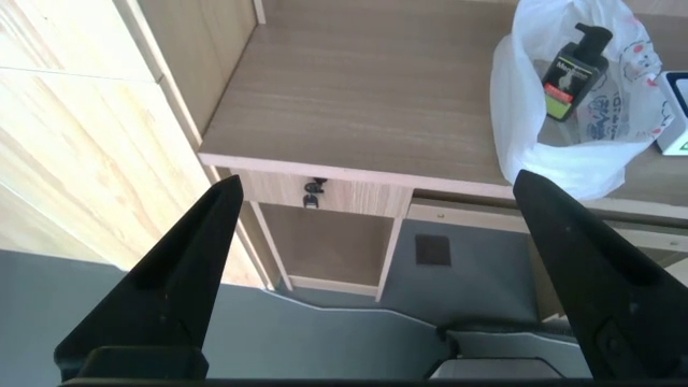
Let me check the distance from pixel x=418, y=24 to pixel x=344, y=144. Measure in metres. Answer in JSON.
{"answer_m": 0.346}
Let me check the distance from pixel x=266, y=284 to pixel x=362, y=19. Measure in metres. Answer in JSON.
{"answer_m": 0.732}
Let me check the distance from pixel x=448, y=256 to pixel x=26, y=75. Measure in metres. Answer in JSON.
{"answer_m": 1.120}
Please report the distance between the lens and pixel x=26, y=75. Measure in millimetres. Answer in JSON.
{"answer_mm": 441}
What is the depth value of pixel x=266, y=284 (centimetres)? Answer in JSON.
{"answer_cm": 102.9}
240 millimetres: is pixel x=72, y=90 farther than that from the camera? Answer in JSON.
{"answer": true}
